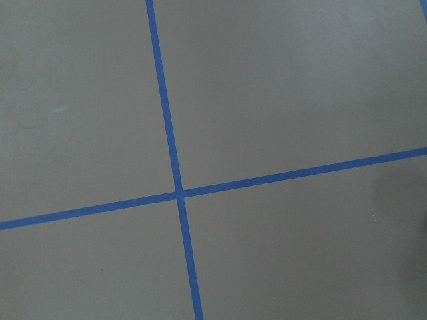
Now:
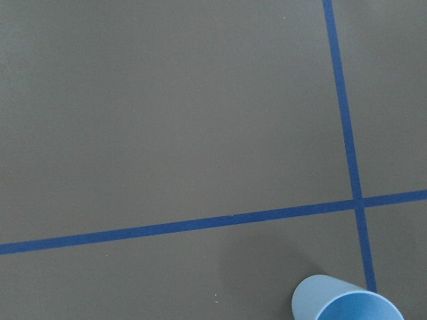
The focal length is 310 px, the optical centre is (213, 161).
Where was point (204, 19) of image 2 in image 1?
[336, 17]
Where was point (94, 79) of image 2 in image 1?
[262, 64]
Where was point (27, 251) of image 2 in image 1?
[226, 191]
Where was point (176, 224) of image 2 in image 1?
[336, 165]
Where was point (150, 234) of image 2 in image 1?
[318, 173]
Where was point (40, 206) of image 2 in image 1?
[233, 157]
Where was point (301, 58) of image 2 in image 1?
[410, 40]
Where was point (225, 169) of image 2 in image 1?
[367, 122]
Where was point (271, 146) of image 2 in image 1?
[398, 104]
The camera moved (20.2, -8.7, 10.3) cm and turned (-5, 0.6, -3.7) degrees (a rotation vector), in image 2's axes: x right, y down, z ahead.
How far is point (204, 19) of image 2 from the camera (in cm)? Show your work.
Match in image 1: (336, 17)
Lens distortion: small
Without the rotation = (336, 17) rotated by (5, -0.6, 3.7) degrees = (348, -8)
Shift in x = 348 - 204 = 144 px
Pixels from centre = 348 - 213 = 135 px
Depth = (focal length × move right - pixels from centre × move ahead) / shift = (310 × 20.2 - 135 × 10.3) / 144 = (6262 - 1390.5) / 144 = 4871.5 / 144 = 33.8 cm
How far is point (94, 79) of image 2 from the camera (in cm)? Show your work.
Match in image 1: (262, 64)
Lens distortion: small
Without the rotation = (262, 64) rotated by (5, -0.6, 3.7) degrees = (267, 37)
Shift in x = 267 - 94 = 173 px
Pixels from centre = 267 - 213 = 54 px
Depth = (focal length × move right - pixels from centre × move ahead) / shift = (310 × 20.2 - 54 × 10.3) / 173 = (6262 - 556.2) / 173 = 5705.8 / 173 = 33.0 cm
